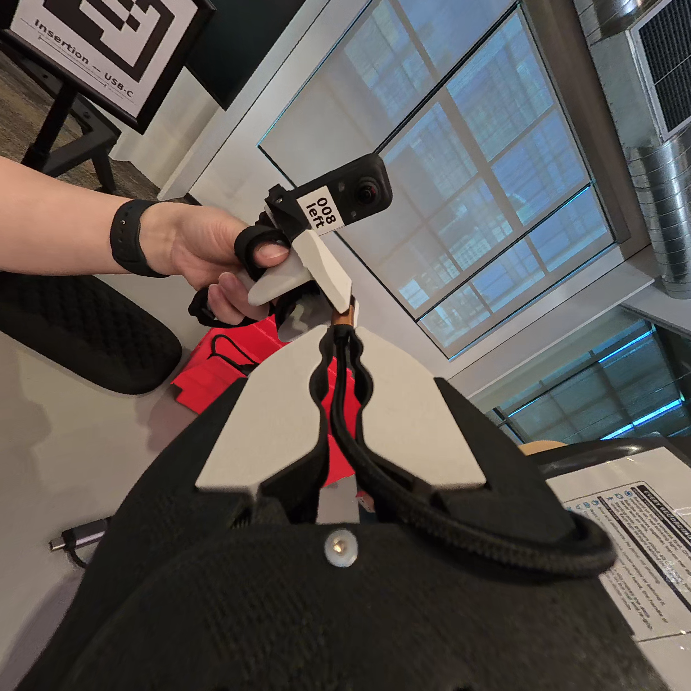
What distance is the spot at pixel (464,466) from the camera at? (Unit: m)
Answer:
about 0.07 m
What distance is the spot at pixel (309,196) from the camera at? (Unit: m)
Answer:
about 0.25 m
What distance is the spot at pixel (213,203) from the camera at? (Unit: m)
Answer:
about 2.55 m
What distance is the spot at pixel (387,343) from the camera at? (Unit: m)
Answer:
about 0.11 m
